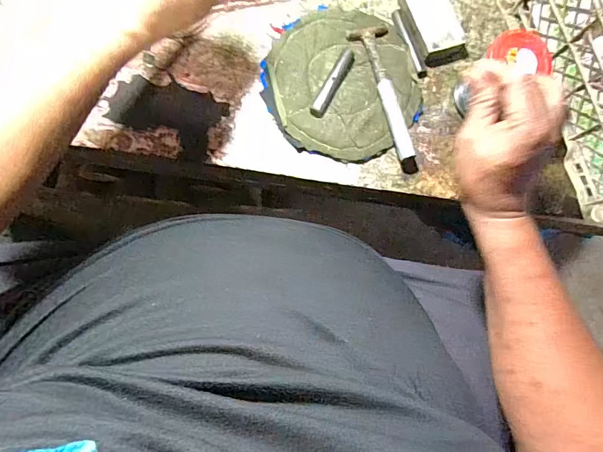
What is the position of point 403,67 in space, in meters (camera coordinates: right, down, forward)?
(0.118, -0.182, 0.455)

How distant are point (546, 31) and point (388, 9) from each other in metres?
0.18

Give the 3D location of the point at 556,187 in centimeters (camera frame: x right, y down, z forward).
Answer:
(30.8, -4.7, 45.9)

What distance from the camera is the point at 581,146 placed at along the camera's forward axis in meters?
0.44

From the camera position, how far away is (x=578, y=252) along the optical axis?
998 mm

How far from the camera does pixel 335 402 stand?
23.8 centimetres

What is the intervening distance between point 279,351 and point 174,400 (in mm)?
64

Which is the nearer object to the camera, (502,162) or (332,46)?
(502,162)

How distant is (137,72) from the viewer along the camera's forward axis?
44.5 centimetres

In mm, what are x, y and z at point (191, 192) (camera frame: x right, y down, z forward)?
(-243, -76, 928)

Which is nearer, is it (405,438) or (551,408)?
(405,438)

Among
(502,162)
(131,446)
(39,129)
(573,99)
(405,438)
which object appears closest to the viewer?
(131,446)

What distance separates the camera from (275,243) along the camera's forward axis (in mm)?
333

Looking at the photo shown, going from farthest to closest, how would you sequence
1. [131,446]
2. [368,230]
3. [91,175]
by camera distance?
[368,230] → [91,175] → [131,446]

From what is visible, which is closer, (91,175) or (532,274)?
(532,274)

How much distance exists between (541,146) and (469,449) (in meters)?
0.22

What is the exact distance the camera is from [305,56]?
452 millimetres

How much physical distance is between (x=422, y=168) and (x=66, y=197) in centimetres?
74.8

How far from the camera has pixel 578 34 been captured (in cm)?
40.0

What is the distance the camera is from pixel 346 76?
45.3 centimetres

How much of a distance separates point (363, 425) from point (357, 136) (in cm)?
30.4

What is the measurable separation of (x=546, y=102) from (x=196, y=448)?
1.130 ft

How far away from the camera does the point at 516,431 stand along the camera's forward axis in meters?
0.33
